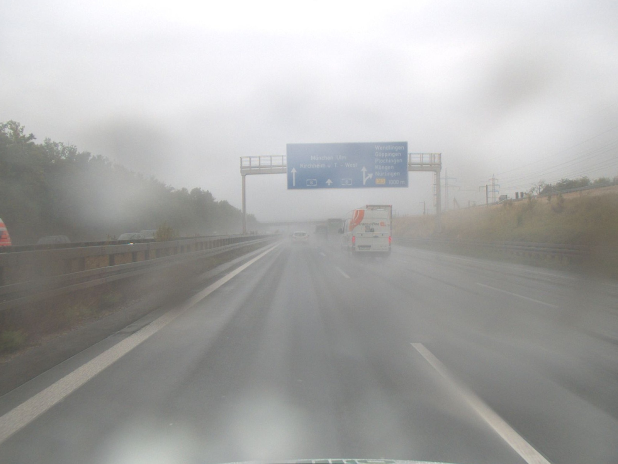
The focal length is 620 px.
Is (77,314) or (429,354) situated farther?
(77,314)

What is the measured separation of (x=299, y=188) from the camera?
66.7 m

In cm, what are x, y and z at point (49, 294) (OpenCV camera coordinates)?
(-410, 94, 987)

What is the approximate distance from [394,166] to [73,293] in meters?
57.7

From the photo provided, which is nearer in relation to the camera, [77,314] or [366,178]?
[77,314]

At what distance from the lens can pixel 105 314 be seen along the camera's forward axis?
11089mm

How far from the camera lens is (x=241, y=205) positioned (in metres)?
66.5

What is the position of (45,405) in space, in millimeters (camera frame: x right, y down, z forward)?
(-2284, 1429, 5434)

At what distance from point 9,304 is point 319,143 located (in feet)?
195

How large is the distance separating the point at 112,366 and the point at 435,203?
61357 millimetres

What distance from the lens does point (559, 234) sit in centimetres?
3727

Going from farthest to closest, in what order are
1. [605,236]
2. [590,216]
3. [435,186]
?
[435,186], [590,216], [605,236]

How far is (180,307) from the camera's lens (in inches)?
478

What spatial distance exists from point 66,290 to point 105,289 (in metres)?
2.44

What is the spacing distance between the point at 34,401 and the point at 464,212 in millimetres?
63125

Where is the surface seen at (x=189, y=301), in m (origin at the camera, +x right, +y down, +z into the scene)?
(-2.55, 1.41, 13.37)

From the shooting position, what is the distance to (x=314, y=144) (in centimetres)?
6671

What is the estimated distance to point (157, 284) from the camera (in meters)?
16.0

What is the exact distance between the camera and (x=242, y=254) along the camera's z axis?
6648 centimetres

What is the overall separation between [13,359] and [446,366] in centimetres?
505

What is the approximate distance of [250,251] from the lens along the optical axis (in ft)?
218

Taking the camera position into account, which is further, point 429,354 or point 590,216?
point 590,216

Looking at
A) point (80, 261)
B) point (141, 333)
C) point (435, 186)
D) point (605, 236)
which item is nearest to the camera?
point (141, 333)
